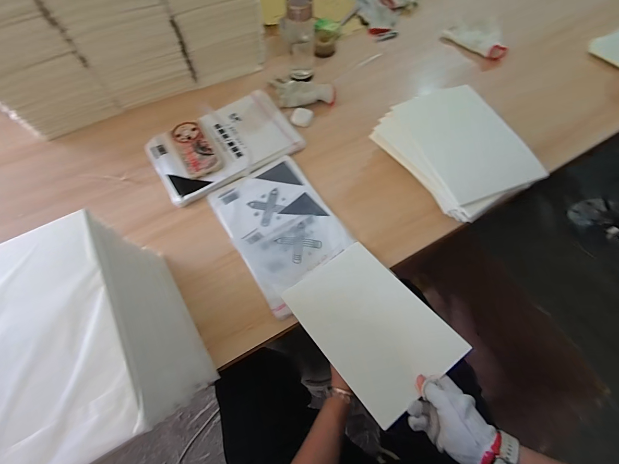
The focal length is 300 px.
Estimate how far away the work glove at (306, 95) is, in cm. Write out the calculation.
Edge pixels: (269, 85), (334, 88)
Real size ≈ 17.3 cm
Size in the image = √((334 - 269)² + (88 - 85)²) = 65 px
Distance from the camera = focal length × real size / size in the image = 300 × 17.3 / 65 = 79.8 cm
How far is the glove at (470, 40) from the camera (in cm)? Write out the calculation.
Edge pixels: (444, 29), (504, 56)
Real size ≈ 19.3 cm
Size in the image = √((504 - 444)² + (56 - 29)²) = 66 px
Distance from the camera = focal length × real size / size in the image = 300 × 19.3 / 66 = 87.7 cm
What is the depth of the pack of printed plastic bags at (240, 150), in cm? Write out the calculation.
Edge pixels: (159, 177), (285, 116)
Real size ≈ 34.3 cm
Size in the image = √((285 - 159)² + (177 - 116)²) = 140 px
Distance from the camera = focal length × real size / size in the image = 300 × 34.3 / 140 = 73.5 cm
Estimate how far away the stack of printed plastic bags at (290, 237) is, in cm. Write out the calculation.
Edge pixels: (219, 189), (291, 314)
Real size ≈ 30.6 cm
Size in the image = √((291 - 219)² + (314 - 189)²) = 144 px
Distance from the camera = focal length × real size / size in the image = 300 × 30.6 / 144 = 63.8 cm
